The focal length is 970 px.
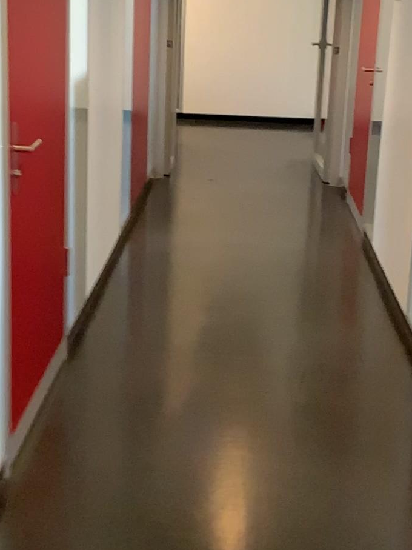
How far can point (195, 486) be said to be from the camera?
3.16 m

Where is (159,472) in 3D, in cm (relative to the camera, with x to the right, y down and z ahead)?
(-16, 64, 323)

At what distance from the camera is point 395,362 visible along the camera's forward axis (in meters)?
4.22

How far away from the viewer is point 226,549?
2827 millimetres

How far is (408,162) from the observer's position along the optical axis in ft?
15.6

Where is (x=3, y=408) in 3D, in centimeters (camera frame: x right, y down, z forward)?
(-61, 40, 296)

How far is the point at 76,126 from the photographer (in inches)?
154

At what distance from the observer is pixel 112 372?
4017mm

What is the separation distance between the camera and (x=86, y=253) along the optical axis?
436cm

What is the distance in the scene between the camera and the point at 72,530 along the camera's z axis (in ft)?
9.46

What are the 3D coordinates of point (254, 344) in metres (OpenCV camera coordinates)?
(0.21, 0.31, 4.35)

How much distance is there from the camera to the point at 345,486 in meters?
3.20
